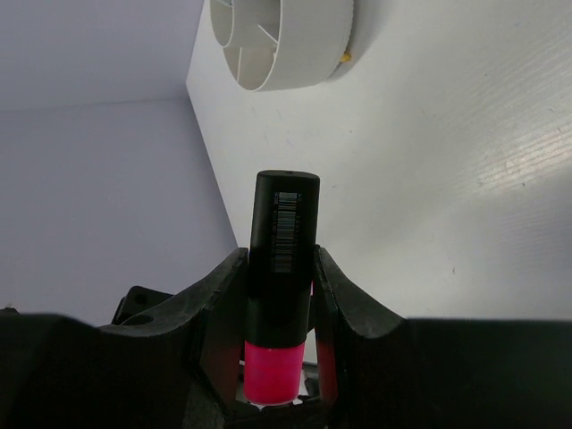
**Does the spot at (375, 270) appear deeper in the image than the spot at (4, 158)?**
No

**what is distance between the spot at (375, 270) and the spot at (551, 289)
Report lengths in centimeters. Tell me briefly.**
Best guess: 18.3 cm.

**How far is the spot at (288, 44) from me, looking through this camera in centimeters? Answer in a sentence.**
The camera is 30.2 cm from the spot at (288, 44).

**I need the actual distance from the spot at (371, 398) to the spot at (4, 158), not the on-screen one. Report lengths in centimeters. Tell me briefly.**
94.1 cm or so.

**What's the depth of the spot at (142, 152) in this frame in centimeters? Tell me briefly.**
Looks like 85.4 cm.

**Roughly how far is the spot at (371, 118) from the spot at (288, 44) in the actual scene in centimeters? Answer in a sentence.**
They're about 11.1 cm apart.

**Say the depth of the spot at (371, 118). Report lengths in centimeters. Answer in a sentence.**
That's 35.5 cm.

